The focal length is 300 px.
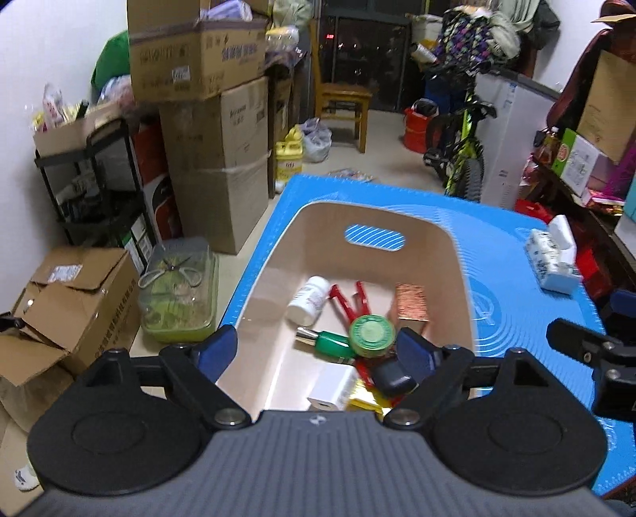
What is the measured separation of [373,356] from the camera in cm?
30.1

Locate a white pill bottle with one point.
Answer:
(309, 300)

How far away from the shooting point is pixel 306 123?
1.754 metres

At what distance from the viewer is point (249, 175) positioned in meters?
1.063

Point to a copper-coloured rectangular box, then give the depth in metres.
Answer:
[412, 302], 0.336 metres

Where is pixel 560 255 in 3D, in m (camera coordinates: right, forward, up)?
(0.442, 0.411, 0.010)

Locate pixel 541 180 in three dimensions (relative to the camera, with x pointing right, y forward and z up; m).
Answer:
(1.035, 1.057, 0.372)

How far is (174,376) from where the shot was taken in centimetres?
7.4

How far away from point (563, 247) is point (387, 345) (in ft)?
1.386

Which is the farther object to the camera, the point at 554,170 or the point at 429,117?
the point at 429,117

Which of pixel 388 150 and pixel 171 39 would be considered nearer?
pixel 171 39

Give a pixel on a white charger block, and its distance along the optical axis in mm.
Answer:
[332,388], 261 mm

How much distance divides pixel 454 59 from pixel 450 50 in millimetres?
136

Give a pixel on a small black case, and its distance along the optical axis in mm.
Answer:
(394, 380), 270 mm

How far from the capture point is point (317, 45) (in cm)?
150.5

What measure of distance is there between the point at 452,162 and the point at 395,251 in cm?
85.8

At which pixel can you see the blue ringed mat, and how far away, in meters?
(497, 254), 0.505 meters

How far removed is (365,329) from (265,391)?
0.128 m

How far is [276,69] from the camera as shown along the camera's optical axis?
3.232 feet

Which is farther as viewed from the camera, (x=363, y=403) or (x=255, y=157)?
(x=255, y=157)

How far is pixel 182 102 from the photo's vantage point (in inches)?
28.99

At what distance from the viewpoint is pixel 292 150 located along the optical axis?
144.1 centimetres

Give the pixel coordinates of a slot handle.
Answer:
[374,238]
